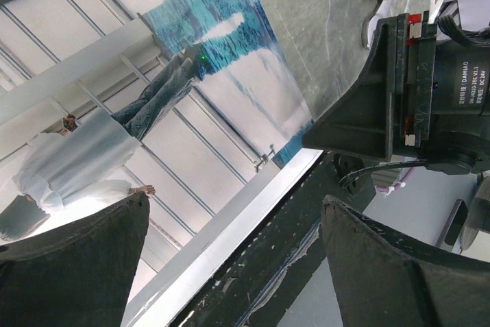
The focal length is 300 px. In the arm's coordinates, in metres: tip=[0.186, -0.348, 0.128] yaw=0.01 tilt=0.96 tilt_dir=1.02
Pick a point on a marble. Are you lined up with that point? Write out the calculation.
Marble: pixel (316, 25)
Spot straight below the gripper: (156, 171)
Error right in the image: about 0.178 m
Error up in the image: about 0.147 m
Image right, in the arm's axes = (cos(yaw), sin(yaw)) = (cos(0.01), sin(0.01)) = (1.000, 0.010)
Image up, in the arm's axes = (-sin(yaw), cos(yaw)) = (-0.010, 1.000)
Move = error right * image right + error up * image up = 0.178 * (1.000, 0.010) + 0.147 * (-0.010, 1.000) = (0.177, 0.149) m
Goal = tip + move = (0.186, -0.348) + (0.177, 0.149) = (0.363, -0.199) m
Length of the move = sqrt(0.177^2 + 0.149^2) = 0.231 m
Lined up (within 0.02 m)? 0.231 >= 0.02, so no
